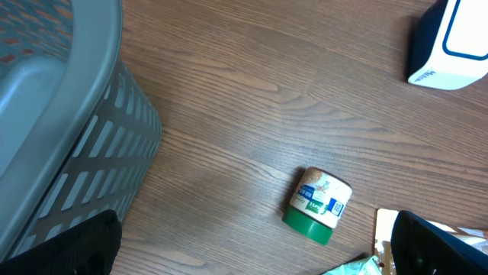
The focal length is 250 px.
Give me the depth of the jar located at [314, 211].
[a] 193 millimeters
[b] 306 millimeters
b

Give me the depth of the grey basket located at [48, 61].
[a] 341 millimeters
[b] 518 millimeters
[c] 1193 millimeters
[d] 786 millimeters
a

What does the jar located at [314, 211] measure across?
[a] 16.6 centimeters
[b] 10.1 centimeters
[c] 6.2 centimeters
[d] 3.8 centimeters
c

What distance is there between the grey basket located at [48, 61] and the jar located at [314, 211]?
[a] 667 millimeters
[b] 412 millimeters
b

